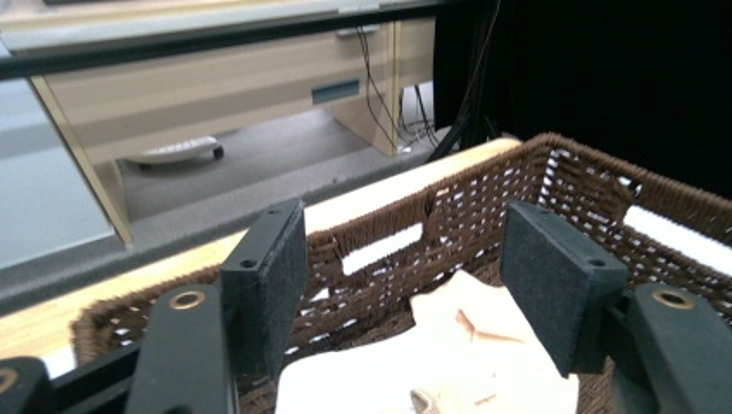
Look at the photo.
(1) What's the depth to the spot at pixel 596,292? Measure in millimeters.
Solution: Close to 69 millimeters.
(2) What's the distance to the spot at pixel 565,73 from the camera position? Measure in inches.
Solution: It's roughly 49.9 inches from the lens.
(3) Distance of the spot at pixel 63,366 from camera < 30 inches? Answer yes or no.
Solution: Yes.
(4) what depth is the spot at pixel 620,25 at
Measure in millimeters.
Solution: Around 1078 millimeters.
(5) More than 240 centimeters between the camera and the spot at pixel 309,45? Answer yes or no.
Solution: No.
